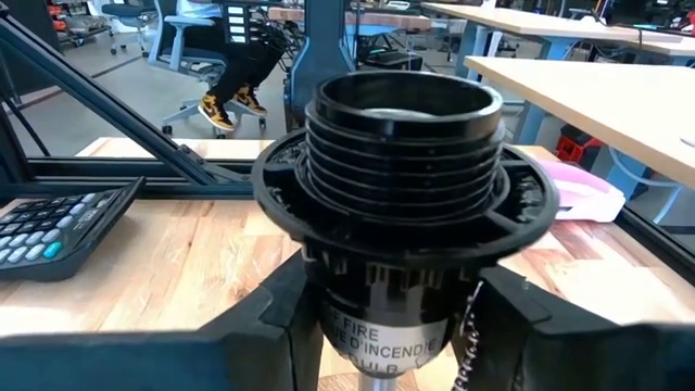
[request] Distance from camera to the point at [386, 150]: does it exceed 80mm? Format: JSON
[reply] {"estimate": false}
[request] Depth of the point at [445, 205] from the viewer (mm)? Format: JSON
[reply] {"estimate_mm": 67}
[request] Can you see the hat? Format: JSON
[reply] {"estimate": false}
